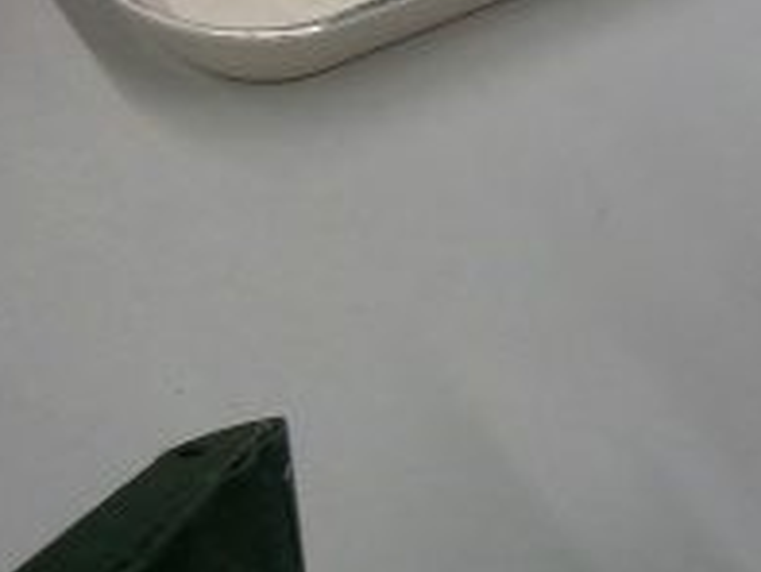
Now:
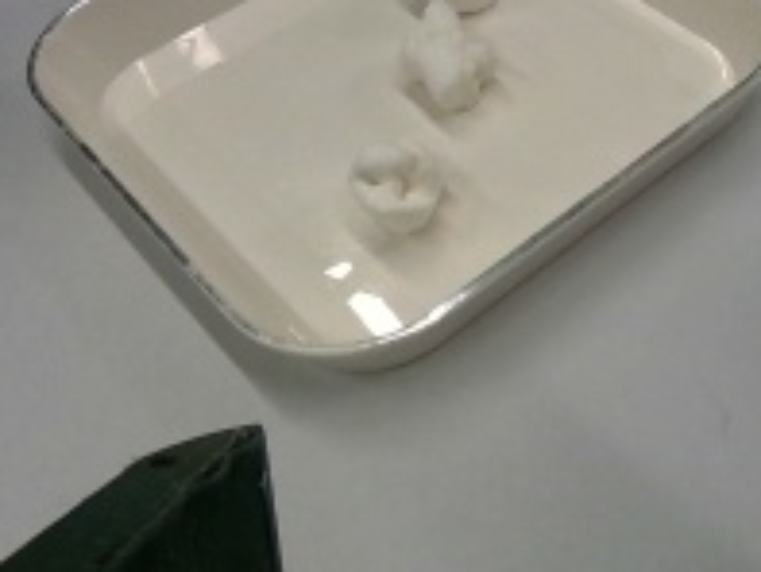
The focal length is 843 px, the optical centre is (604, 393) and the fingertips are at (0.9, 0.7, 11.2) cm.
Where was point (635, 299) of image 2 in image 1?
[533, 81]
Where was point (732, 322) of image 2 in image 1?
[625, 128]
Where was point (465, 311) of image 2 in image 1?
[351, 40]
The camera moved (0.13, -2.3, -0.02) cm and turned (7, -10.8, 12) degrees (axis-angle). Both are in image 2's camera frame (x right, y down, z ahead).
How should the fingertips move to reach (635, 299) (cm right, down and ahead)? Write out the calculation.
Match in image 1: (533, 81)
Lens distortion: small
Corrected for the turn = (533, 81) rotated by (-7, 10.8, -12) degrees = (641, 198)
Disparity in y = 198 - 299 = -101 px
Pixels from centre = 198 - 393 = -195 px
Depth = (focal length · move down - pixels from centre · move ahead) / disparity = (843 · (-2.3) - (-195) · (-0.02)) / (-101) = (-1938.9 - 3.9) / (-101) = -1942.8 / (-101) = 19.2 cm
Right of the camera = (x - centre x) · depth / focal length = (635 - 604) · 19.2 / 843 = 0.7 cm
Down from the camera = (y - centre y) · depth / focal length = (299 - 393) · 19.2 / 843 = -2.1 cm
From the fingertips = (right, down, depth) - fingertips = (0.7, -2.1, 19.2) - (0.9, 0.7, 11.2) = (-0.2, -2.8, 8.0) cm
Between the fingers? no
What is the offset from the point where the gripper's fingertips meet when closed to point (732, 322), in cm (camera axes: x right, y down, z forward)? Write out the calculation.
Match in image 1: (625, 128)
Lens distortion: small
Corrected for the turn = (625, 128) rotated by (-7, 10.8, -12) degrees = (738, 219)
Disparity in y = 219 - 322 = -103 px
Pixels from centre = 219 - 393 = -174 px
Depth = (focal length · move down - pixels from centre · move ahead) / disparity = (843 · (-2.3) - (-174) · (-0.02)) / (-103) = (-1938.9 - 3.48) / (-103) = -1942.38 / (-103) = 18.9 cm
Right of the camera = (x - centre x) · depth / focal length = (732 - 604) · 18.9 / 843 = 2.9 cm
Down from the camera = (y - centre y) · depth / focal length = (322 - 393) · 18.9 / 843 = -1.6 cm
From the fingertips = (right, down, depth) - fingertips = (2.9, -1.6, 18.9) - (0.9, 0.7, 11.2) = (2.0, -2.3, 7.7) cm
Between the fingers? no
